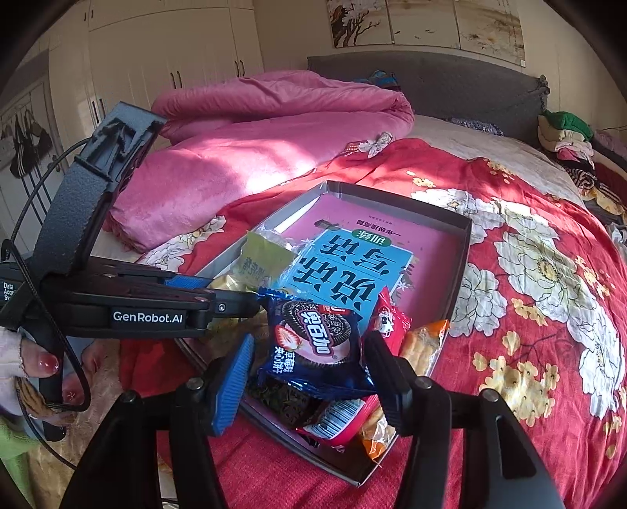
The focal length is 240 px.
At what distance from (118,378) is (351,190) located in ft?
1.30

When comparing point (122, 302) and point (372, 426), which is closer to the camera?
point (122, 302)

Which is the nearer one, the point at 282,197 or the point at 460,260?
the point at 460,260

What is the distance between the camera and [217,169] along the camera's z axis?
0.36 metres

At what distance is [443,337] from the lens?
0.467ft

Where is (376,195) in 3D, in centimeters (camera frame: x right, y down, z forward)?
(9.3, -11.2, 32.3)

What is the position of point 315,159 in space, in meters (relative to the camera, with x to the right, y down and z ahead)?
(0.010, -0.239, 0.464)

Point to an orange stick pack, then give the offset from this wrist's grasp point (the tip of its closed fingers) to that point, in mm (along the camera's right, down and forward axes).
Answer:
(423, 343), offset (72, 9, 10)

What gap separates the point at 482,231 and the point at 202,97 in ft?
2.65

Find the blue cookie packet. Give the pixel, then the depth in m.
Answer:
(313,343), 0.114 m

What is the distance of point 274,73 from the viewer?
2.218 ft

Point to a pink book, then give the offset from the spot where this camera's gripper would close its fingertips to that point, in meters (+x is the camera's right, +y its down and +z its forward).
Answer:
(427, 250), offset (0.134, -0.063, 0.126)

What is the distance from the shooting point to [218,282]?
0.611ft

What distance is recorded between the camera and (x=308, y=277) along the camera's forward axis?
24.8 centimetres

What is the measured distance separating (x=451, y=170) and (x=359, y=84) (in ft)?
1.81

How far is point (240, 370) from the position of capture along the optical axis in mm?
94

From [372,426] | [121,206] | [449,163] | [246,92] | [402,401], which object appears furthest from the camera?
[246,92]

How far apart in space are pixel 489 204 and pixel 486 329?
0.932 ft

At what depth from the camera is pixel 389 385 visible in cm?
7.6

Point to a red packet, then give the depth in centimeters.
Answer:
(388, 317), 12.6 centimeters

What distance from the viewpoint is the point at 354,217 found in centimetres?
31.9
